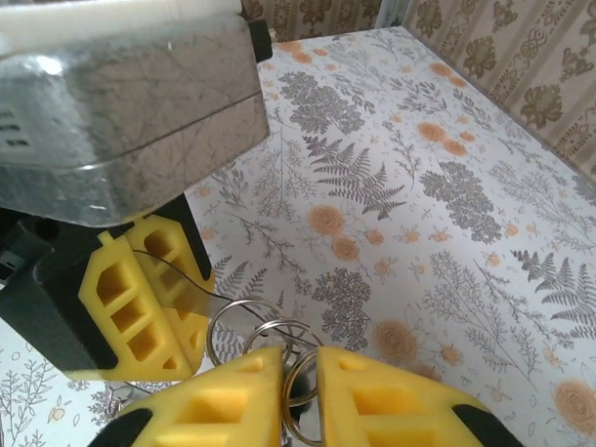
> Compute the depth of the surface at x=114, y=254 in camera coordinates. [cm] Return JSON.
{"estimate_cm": 11.2}
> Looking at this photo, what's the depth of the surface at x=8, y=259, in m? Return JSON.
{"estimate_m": 0.104}
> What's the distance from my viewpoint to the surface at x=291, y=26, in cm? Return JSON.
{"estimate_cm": 71.1}
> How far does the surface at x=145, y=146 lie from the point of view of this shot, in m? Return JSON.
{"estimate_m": 0.063}
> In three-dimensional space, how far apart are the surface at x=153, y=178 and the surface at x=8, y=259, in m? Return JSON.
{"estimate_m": 0.068}
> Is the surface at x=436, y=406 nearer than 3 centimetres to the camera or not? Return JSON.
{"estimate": false}
